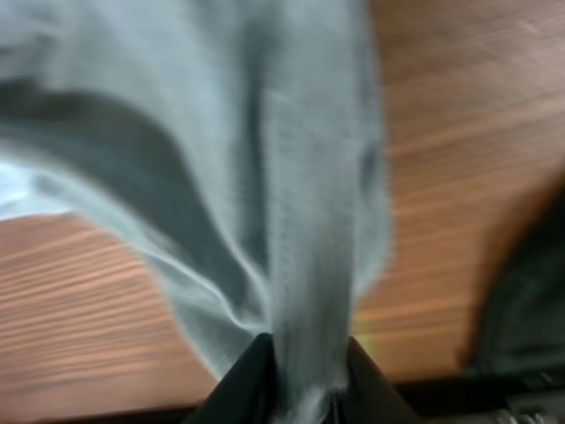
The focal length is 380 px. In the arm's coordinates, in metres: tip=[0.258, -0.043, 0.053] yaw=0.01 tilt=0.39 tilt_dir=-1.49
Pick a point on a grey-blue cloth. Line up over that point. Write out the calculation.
Grey-blue cloth: at (179, 112)
Spot straight below the gripper: (301, 197)
Gap right in the picture ~ -0.038 m
Gap up in the picture ~ 0.028 m
Picture right, in the arm's axes = (cos(yaw), sin(yaw)) = (cos(0.01), sin(0.01)) = (1.000, 0.010)
Picture up, in the arm's axes = (-sin(yaw), cos(yaw)) = (-0.010, 1.000)
Move = gap right * picture right + gap up * picture up = -0.038 * (1.000, 0.010) + 0.028 * (-0.010, 1.000) = (-0.038, 0.028) m
Target = tip + move = (0.258, -0.043) + (-0.038, 0.028) = (0.220, -0.015) m
Length of the move = sqrt((-0.038)**2 + 0.028**2) = 0.047 m
Lined up before the move (within 0.02 m)? 0.047 >= 0.02, so no
